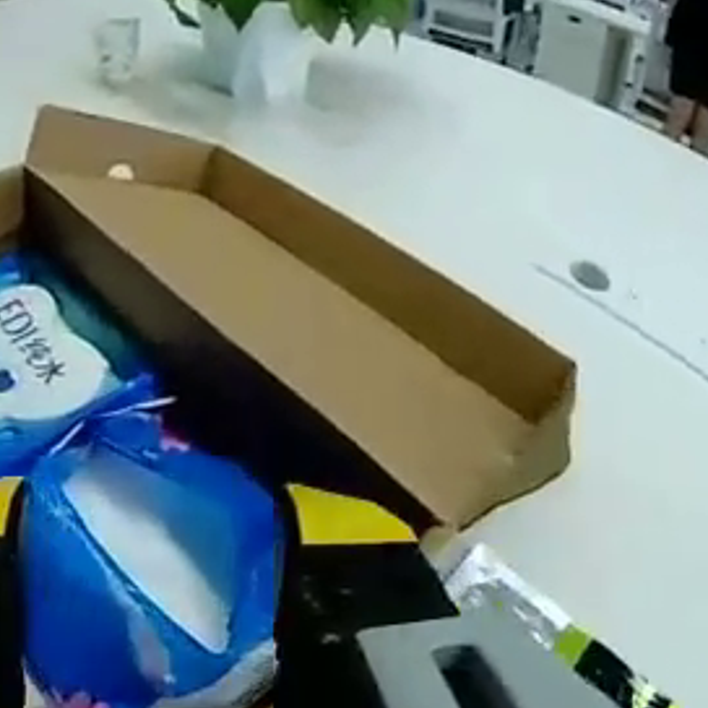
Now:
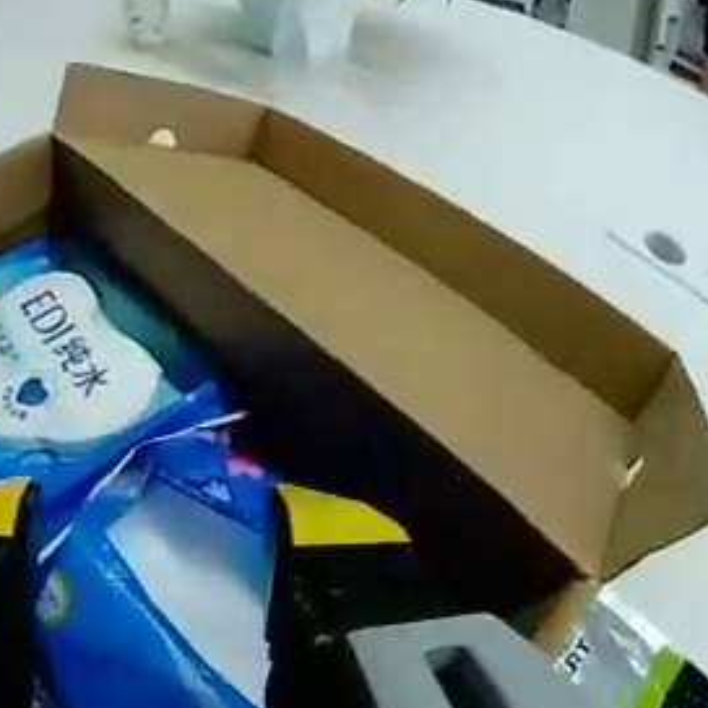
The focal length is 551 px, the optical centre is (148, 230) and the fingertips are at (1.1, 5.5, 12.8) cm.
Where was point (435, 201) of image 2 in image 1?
[361, 232]
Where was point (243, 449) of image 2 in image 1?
[174, 428]
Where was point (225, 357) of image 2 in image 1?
[161, 354]
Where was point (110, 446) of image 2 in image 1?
[64, 422]
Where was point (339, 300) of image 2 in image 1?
[258, 311]
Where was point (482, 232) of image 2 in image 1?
[401, 259]
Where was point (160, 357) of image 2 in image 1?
[108, 354]
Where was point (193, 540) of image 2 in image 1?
[130, 493]
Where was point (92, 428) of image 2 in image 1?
[50, 409]
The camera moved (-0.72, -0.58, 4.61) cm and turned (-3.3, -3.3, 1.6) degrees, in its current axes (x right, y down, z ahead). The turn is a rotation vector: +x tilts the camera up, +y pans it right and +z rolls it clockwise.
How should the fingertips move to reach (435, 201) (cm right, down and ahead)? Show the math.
Match in image 1: (361, 232)
Lens distortion: too large to triangulate
Estimated depth ≈ 26.6 cm
Right of the camera ≈ 15.3 cm
Down from the camera ≈ -1.5 cm
From the fingertips = (right, down, depth) − fingertips = (15.3, -1.5, 26.6) − (1.1, 5.5, 12.8) = (14.2, -7.0, 13.8) cm
Is that point where the fingertips would close? no
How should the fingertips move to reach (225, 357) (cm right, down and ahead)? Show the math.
Match in image 1: (161, 354)
Lens distortion: small
With the camera's turn undone = (161, 354) rotated by (3.3, 3.3, -1.6) degrees = (196, 321)
Shift in y = 321 − 357 = -36 px
Pixels from centre = 321 − 230 = 91 px
Depth = (focal length × move down − pixels from centre × move ahead) / shift = (551 × (-0.58) − 91 × 4.61) / (-36) = (-319.58 − 419.51) / (-36) = -739.09 / (-36) = 20.5 cm
Right of the camera ≈ 2.9 cm
Down from the camera ≈ 4.9 cm
From the fingertips = (right, down, depth) − fingertips = (2.9, 4.9, 20.5) − (1.1, 5.5, 12.8) = (1.8, -0.6, 7.7) cm
Is that point where the fingertips would close? no
